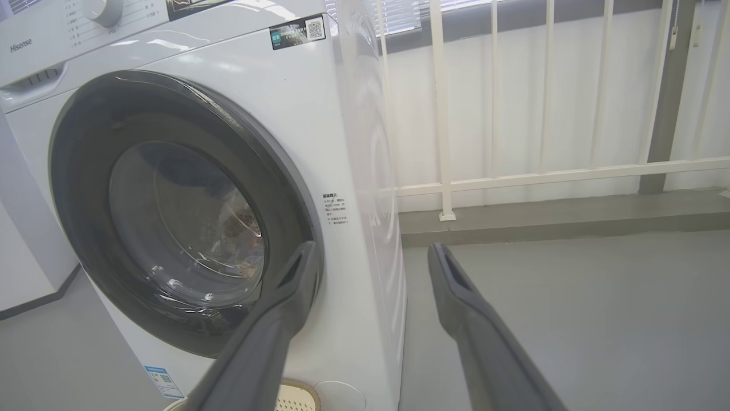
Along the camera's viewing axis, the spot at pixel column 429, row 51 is 99.3cm out.
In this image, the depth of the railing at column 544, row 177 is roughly 102.2cm.
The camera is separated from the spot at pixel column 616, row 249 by 90.3cm.
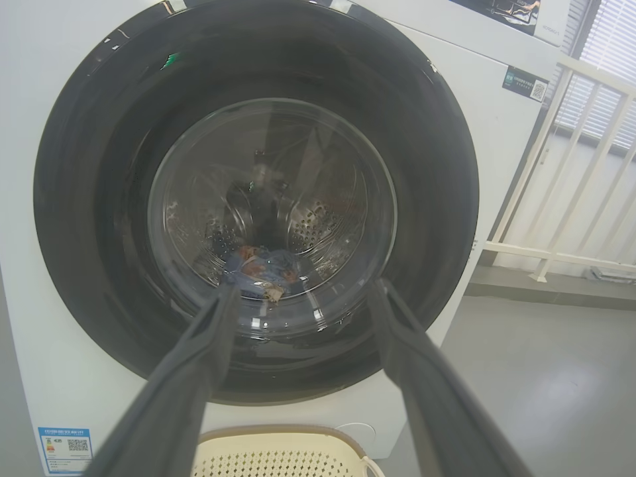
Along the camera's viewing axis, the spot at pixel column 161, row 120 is 29.9cm out.
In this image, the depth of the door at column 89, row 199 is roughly 30.1cm.
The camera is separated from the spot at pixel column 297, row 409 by 50.0cm.
